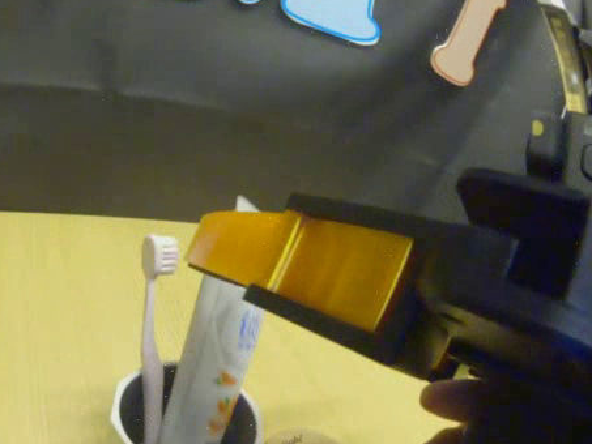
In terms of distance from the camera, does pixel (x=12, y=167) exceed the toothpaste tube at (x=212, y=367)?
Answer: Yep
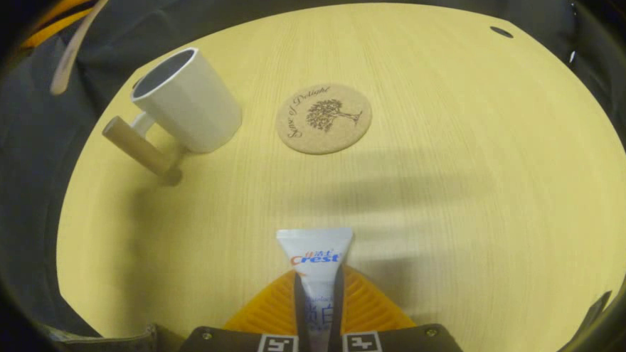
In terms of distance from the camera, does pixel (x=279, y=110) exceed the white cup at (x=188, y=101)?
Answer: Yep
